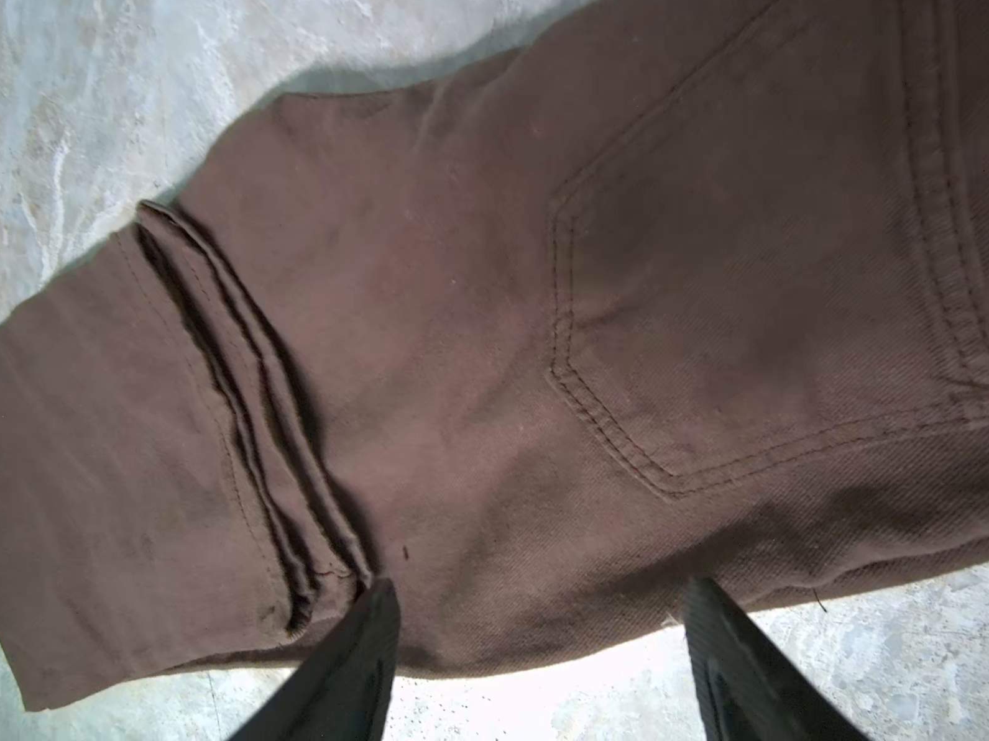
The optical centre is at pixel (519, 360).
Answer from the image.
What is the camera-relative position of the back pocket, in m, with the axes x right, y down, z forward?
(0.072, -0.023, 0.134)
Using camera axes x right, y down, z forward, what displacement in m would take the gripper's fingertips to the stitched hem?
(-0.129, -0.030, 0.108)
